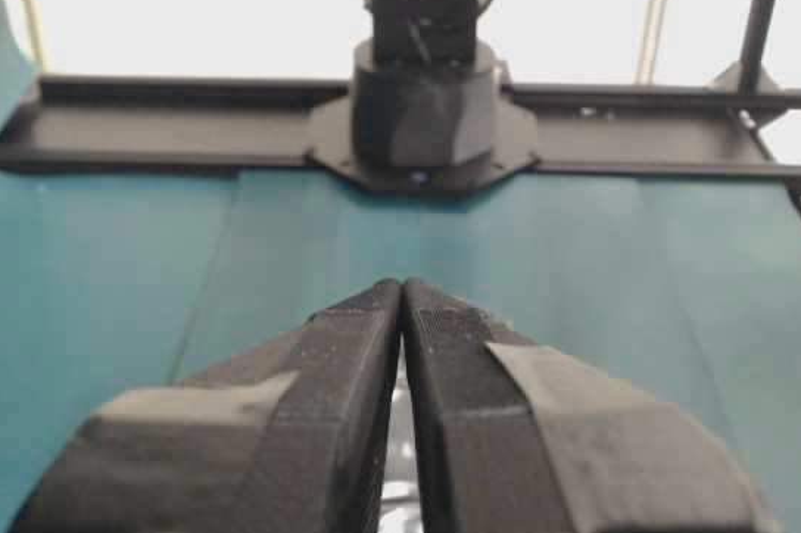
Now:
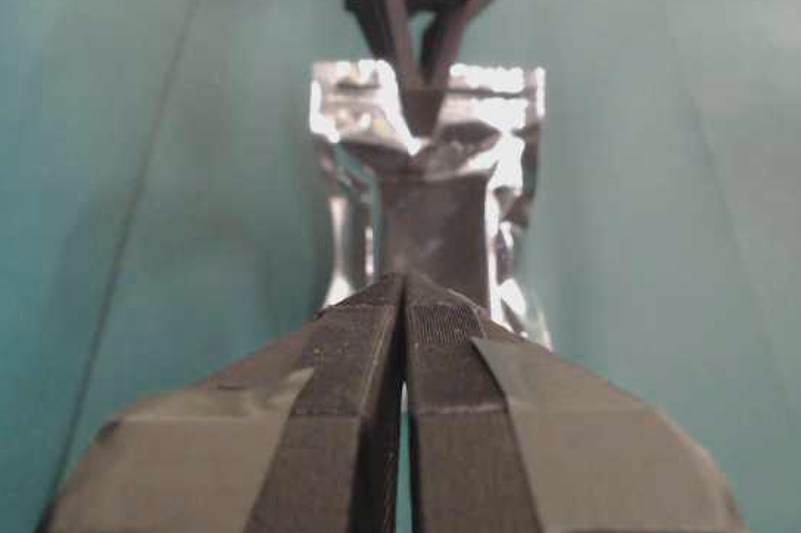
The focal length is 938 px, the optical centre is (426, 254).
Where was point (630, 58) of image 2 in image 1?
[625, 276]
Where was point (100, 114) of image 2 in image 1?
[135, 325]
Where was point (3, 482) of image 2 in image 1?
out of view
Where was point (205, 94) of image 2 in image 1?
[232, 308]
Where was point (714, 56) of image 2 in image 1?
[704, 274]
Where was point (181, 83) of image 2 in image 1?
[211, 298]
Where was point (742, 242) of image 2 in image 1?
[738, 439]
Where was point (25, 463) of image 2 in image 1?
out of view
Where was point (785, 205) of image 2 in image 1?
[778, 406]
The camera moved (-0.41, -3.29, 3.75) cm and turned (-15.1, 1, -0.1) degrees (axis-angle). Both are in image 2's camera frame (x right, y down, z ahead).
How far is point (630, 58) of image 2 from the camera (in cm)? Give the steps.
In image 1: (625, 276)
Lens distortion: small
Corrected for the turn = (625, 276) rotated by (15.1, -1, 0.1) degrees = (614, 25)
Shift in y = 25 - 58 = -33 px
Pixels from centre = 25 - 254 = -229 px
Depth = (focal length * move down - pixels from centre * move ahead) / shift = (938 * (-3.29) - (-229) * 3.75) / (-33) = (-3086.02 - (-858.75)) / (-33) = -2227.27 / (-33) = 67.5 cm
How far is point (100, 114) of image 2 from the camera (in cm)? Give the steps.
In image 1: (135, 325)
Lens distortion: small
Corrected for the turn = (135, 325) rotated by (15.1, -1, 0.1) degrees = (112, 75)
Shift in y = 75 - 114 = -39 px
Pixels from centre = 75 - 254 = -179 px
Depth = (focal length * move down - pixels from centre * move ahead) / shift = (938 * (-3.29) - (-179) * 3.75) / (-39) = (-3086.02 - (-671.25)) / (-39) = -2414.77 / (-39) = 61.9 cm
